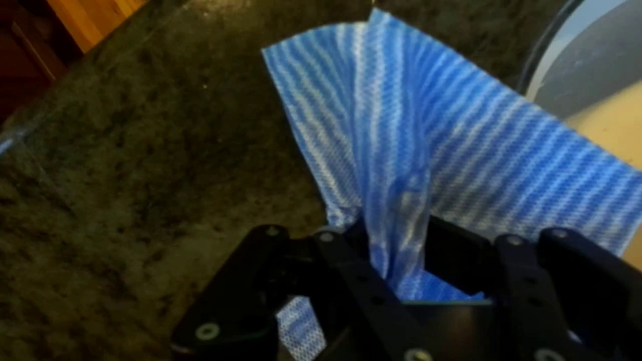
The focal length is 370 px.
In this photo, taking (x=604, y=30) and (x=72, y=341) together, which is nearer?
(x=604, y=30)

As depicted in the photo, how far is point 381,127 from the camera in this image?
13.5 centimetres

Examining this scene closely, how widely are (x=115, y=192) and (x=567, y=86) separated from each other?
207mm

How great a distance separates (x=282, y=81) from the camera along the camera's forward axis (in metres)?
0.15

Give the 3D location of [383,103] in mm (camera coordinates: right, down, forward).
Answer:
(22, -29, 134)

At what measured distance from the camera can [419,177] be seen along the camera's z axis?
136 mm

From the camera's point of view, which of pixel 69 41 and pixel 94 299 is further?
pixel 69 41

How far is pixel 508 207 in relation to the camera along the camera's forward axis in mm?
142

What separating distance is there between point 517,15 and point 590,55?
0.03 m

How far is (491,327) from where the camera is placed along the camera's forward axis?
0.09 metres

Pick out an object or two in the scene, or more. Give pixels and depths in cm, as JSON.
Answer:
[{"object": "blue-and-white striped cloth", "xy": [491, 151], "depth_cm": 13.8}]

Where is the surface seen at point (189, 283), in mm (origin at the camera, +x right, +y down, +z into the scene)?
(-71, 54, 195)

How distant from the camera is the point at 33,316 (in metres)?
0.22

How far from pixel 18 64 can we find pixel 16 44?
7.7 cm

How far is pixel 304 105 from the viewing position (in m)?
0.15

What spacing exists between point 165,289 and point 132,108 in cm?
9.6

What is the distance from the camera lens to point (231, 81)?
15.9cm

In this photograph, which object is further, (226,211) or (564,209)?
(226,211)
